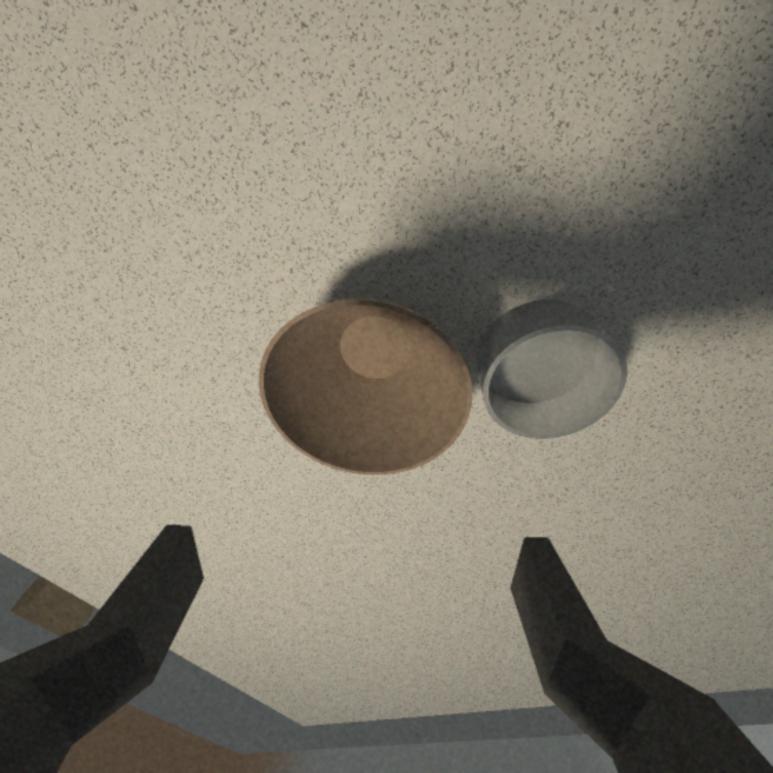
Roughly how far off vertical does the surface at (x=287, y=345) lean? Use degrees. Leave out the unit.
24
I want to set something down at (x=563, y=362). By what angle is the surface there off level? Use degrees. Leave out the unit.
0
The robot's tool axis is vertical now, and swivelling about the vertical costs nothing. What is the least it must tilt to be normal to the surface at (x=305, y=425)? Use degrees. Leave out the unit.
66
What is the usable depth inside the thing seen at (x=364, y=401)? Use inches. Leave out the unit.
2.0
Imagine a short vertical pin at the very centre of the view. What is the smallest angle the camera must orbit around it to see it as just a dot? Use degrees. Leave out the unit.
35
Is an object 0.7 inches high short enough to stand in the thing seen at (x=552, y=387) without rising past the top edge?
yes
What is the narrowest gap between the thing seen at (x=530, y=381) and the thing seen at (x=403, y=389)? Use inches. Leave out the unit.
0.6
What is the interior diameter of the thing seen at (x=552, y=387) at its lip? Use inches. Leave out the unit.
2.5
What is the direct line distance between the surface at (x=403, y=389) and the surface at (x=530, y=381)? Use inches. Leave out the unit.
2.9
